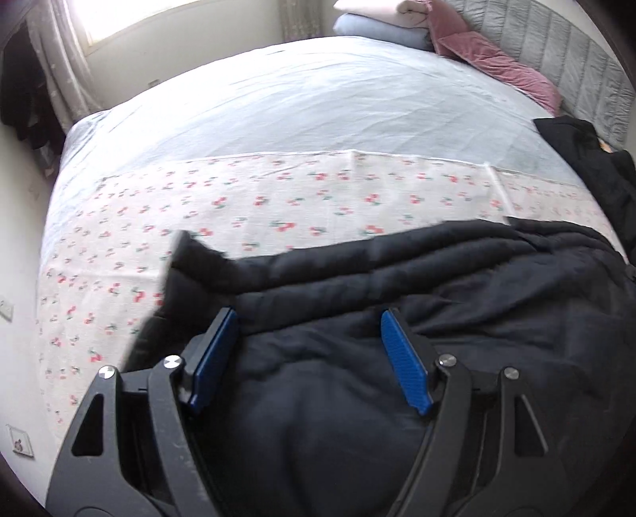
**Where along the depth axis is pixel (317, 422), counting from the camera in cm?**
Somewhere near 10.7 cm.

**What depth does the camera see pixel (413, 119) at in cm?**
It's 36.6 cm away.

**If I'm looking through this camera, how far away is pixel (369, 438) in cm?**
Roughly 9.9 cm from the viewpoint.

